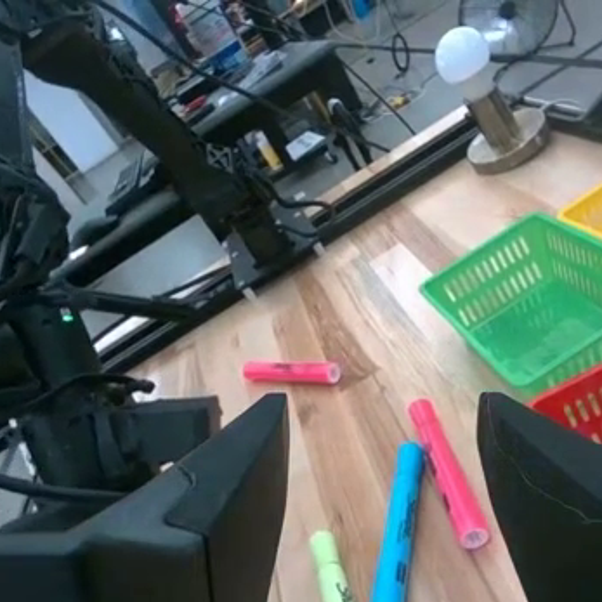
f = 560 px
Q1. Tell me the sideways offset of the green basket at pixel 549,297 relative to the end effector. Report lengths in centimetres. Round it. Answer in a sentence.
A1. Seen from the wrist camera, the green basket is offset from the fingertips by 16 cm to the right.

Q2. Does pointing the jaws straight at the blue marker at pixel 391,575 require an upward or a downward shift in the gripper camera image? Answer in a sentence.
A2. To line up on the blue marker at pixel 391,575, the camera view shows the gripper should go down.

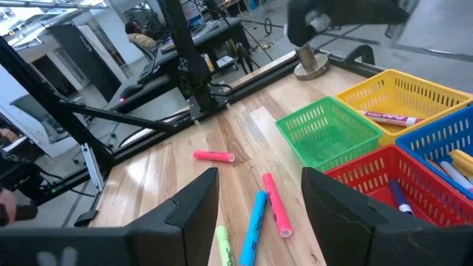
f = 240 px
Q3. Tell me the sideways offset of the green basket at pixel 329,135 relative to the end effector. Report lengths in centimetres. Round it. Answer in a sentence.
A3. Seen from the wrist camera, the green basket at pixel 329,135 is offset from the fingertips by 16 cm to the right.

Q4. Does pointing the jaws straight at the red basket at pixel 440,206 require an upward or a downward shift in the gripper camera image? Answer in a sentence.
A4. To line up on the red basket at pixel 440,206, the camera view shows the gripper should go down.

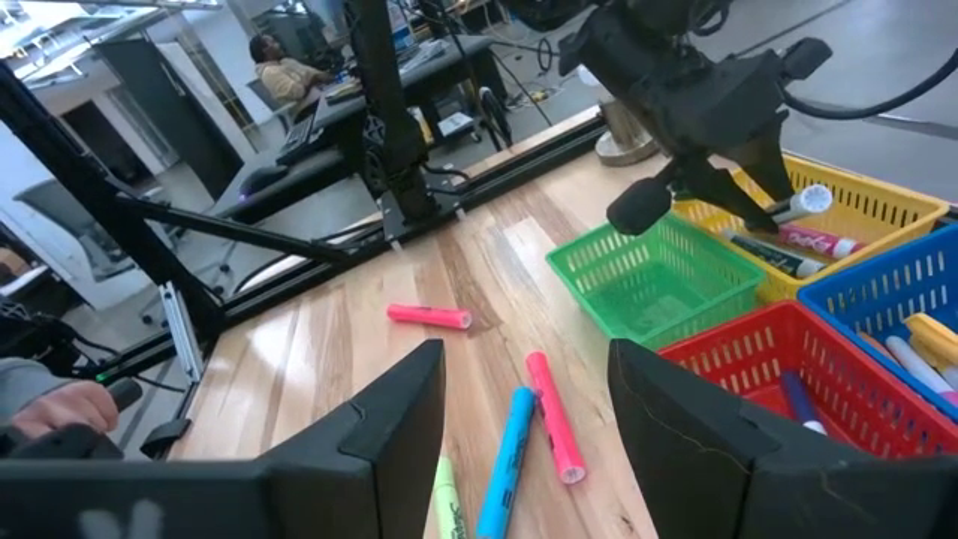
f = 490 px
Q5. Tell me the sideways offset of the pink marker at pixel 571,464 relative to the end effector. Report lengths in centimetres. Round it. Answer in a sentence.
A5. Seen from the wrist camera, the pink marker at pixel 571,464 is offset from the fingertips by 5 cm to the right.

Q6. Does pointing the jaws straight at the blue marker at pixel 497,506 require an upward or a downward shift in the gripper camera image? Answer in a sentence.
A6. To line up on the blue marker at pixel 497,506, the camera view shows the gripper should go down.

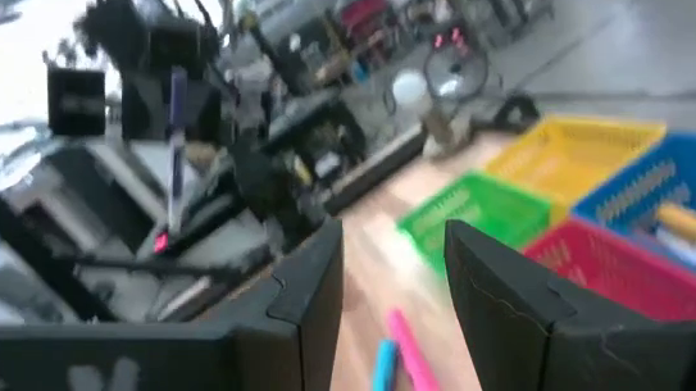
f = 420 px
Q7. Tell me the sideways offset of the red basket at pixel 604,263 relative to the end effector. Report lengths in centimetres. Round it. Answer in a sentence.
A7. Seen from the wrist camera, the red basket is offset from the fingertips by 17 cm to the right.

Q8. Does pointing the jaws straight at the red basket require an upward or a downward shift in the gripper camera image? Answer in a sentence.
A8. To line up on the red basket, the camera view shows the gripper should go down.

